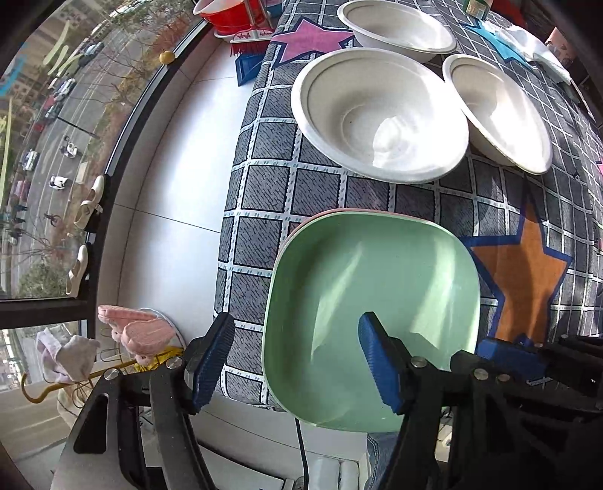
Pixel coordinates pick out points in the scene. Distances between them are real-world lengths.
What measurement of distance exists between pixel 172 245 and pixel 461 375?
3.267ft

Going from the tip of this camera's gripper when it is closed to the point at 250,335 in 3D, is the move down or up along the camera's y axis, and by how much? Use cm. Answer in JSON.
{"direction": "down", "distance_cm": 3.9}

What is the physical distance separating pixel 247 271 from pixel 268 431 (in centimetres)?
98.5

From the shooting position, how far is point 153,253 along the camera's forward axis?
885 mm

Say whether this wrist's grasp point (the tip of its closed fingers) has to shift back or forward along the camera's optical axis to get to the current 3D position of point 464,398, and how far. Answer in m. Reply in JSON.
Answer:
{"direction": "back", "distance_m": 0.074}

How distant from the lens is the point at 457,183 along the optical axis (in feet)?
0.582

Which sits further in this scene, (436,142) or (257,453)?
(257,453)

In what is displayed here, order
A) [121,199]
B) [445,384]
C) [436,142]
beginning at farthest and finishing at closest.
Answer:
[121,199] > [436,142] > [445,384]

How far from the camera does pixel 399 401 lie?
62 millimetres

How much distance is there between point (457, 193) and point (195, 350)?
0.777 feet

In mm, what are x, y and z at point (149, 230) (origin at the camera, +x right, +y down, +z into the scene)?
(-673, -114, 896)

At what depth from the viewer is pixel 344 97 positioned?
0.184 metres

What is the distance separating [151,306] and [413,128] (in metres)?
1.097

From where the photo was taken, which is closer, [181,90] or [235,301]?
[235,301]

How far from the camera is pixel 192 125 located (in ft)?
2.900

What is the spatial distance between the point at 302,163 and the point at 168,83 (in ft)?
3.719

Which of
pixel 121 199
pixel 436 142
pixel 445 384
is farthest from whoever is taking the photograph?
pixel 121 199

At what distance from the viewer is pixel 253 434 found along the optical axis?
0.829m

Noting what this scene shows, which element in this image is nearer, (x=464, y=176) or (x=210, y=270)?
(x=464, y=176)

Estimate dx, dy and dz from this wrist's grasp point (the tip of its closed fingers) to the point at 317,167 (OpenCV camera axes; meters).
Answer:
(0.019, -0.116, 0.073)

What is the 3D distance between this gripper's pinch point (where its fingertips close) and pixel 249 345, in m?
0.098

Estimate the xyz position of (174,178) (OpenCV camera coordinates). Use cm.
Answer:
(-54.5, -34.0, 88.2)

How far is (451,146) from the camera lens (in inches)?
5.83

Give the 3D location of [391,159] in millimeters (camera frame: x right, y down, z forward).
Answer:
(82, -84, 180)

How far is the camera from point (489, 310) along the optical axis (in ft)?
0.535

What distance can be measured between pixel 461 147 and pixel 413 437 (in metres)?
0.195

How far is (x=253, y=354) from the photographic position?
7.91 inches
